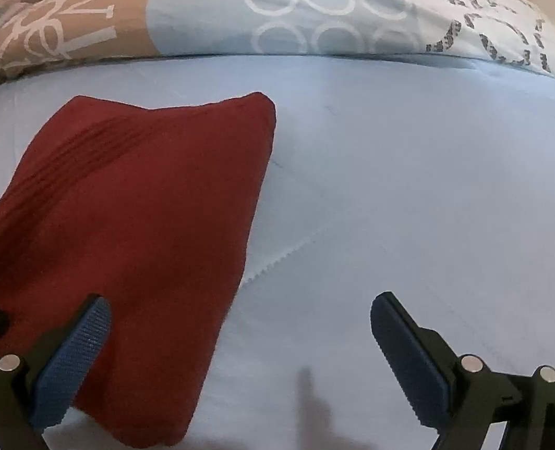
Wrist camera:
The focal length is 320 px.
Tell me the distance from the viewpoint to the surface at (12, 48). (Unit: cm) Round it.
52 centimeters.
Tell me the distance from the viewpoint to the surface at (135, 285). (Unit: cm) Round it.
16 centimeters.
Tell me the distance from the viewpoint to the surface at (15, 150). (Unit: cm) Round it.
35 centimeters.
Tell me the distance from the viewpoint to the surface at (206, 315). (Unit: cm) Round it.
16 centimeters.
